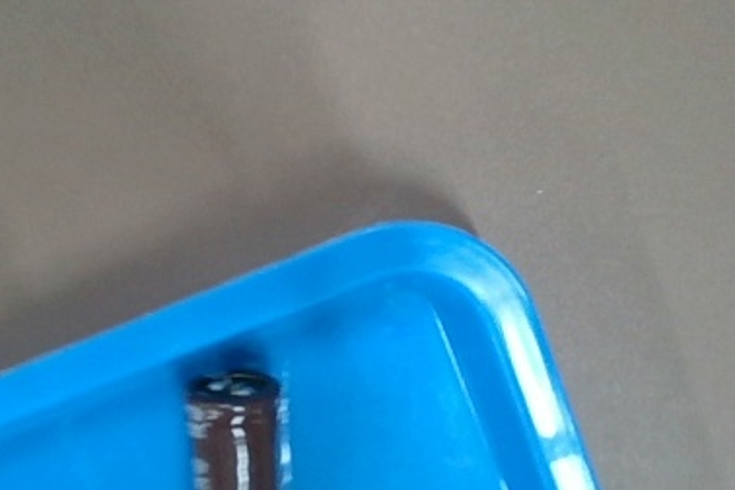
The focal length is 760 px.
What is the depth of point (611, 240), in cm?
22.5
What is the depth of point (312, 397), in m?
0.242
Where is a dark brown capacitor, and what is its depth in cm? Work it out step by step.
Pixel: (234, 477)
Edges: (195, 481), (283, 478)
Span in pixels = √((283 − 195)² + (481 − 478)²) = 88 px
Physical span ≈ 2.6 cm
Distance = focal length × physical span ÷ span in pixels = 760 × 2.6 ÷ 88 = 22.5 cm
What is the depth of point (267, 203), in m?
0.230
